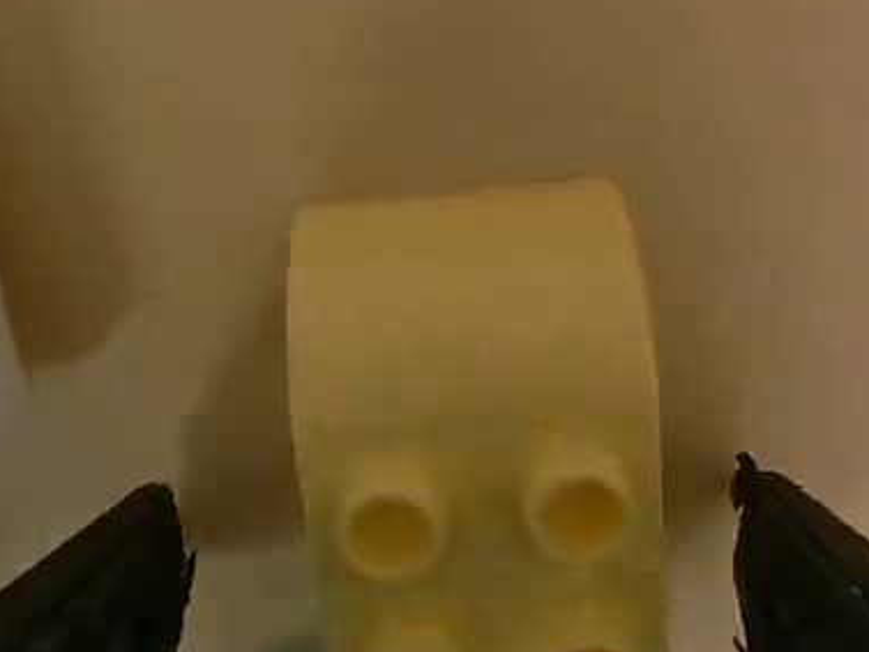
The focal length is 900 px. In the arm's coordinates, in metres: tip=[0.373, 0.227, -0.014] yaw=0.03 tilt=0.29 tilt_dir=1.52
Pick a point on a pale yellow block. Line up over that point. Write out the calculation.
Pale yellow block: pixel (475, 383)
Going straight down, the gripper lands at: (462, 528)
Offset right in the picture ~ 0.001 m
Offset up in the picture ~ 0.021 m
Picture right, in the arm's axes = (cos(yaw), sin(yaw)) = (cos(0.03), sin(0.03)) = (1.000, 0.030)
Picture up, in the arm's axes = (-sin(yaw), cos(yaw)) = (-0.030, 1.000)
Move = offset right * picture right + offset up * picture up = 0.001 * (1.000, 0.030) + 0.021 * (-0.030, 1.000) = (0.000, 0.021) m
New position = tip + move = (0.373, 0.227) + (0.000, 0.021) = (0.373, 0.248) m
Length of the move = sqrt(0.000**2 + 0.021**2) = 0.021 m
Lined up before moving (within 0.02 m)? 0.021 >= 0.02, so no
